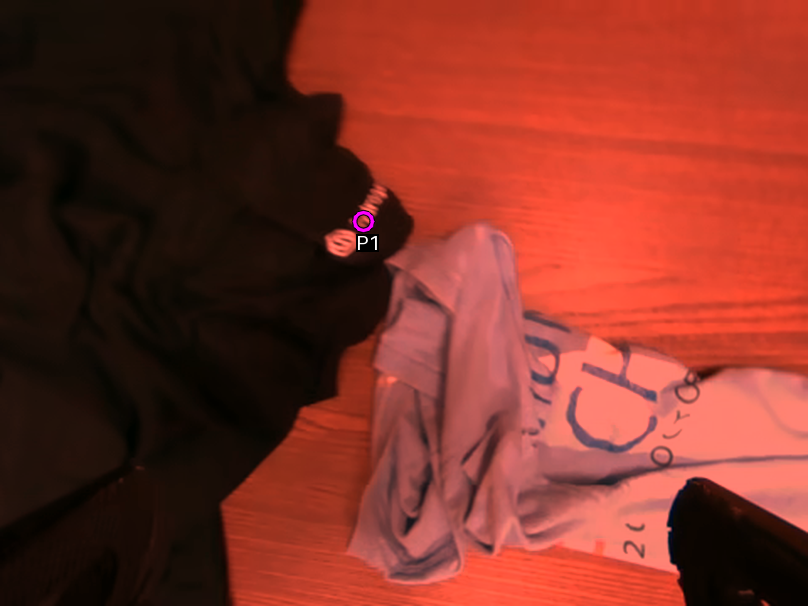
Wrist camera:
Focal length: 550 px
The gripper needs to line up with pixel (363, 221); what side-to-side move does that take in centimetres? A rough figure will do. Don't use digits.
Left three centimetres
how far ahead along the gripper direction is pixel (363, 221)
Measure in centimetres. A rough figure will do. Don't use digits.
Twenty-seven centimetres
